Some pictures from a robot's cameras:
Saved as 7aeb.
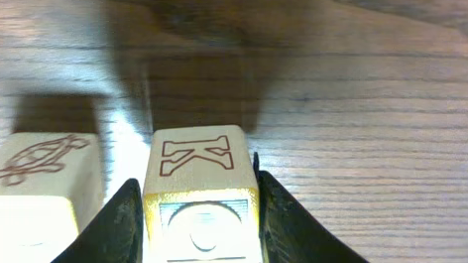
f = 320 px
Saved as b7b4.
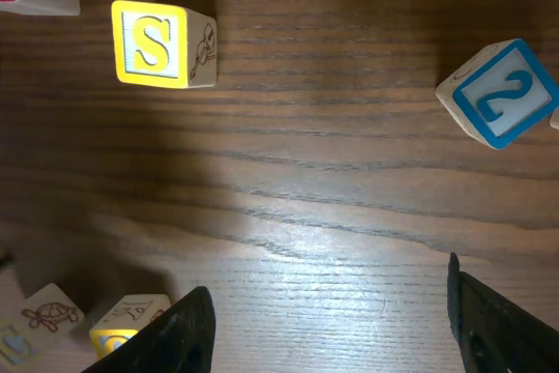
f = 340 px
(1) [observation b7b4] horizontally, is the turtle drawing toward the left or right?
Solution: left
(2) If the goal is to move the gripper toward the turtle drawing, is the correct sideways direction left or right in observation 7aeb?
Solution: left
